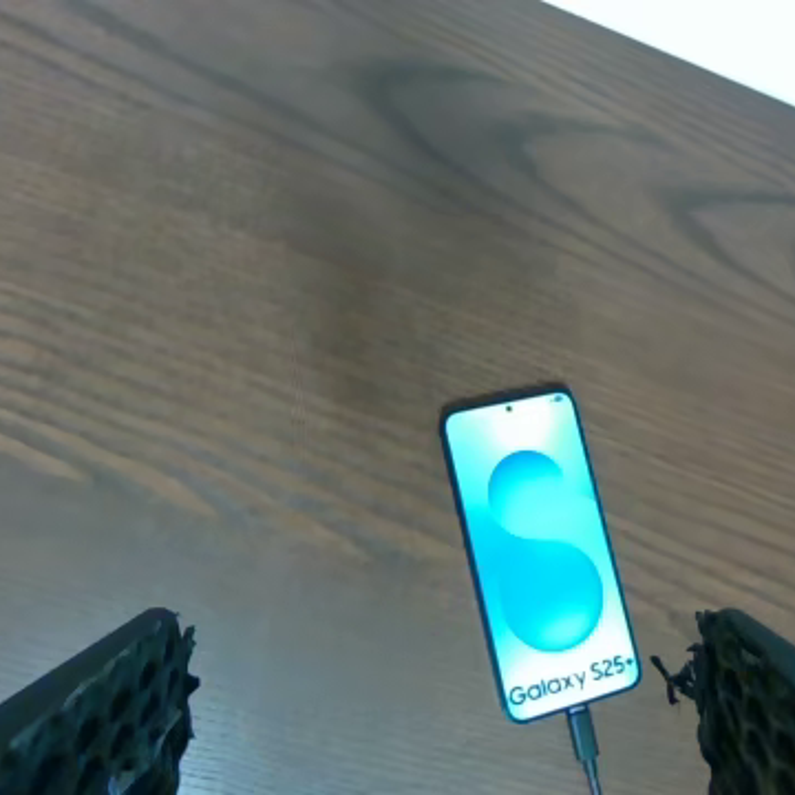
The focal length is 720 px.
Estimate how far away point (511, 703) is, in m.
0.347
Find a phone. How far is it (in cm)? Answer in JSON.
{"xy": [555, 619], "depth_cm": 35.9}
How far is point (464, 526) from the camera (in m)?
0.362
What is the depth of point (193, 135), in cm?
37.4
